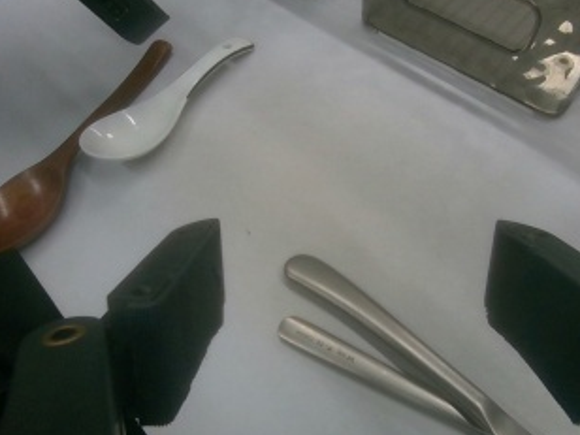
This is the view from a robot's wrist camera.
[request] How far is the surface at (565, 313) from where the picture was taken?
A. 7.1 cm
B. 15.2 cm
[reply] A
[request] Estimate how far the surface at (565, 313) lies from the surface at (471, 322) in the physical scene.
A. 26.4 cm
B. 12.5 cm
C. 55.9 cm
[reply] B
[request] How far from the camera would you say the surface at (319, 48) is?
A. 48.9 cm
B. 84.4 cm
C. 16.5 cm
D. 28.4 cm
[reply] D
[request] Depth of the surface at (309, 96) minus depth of the surface at (328, 362)?
A. 3.9 cm
B. 15.7 cm
C. 31.5 cm
D. 7.8 cm
[reply] D
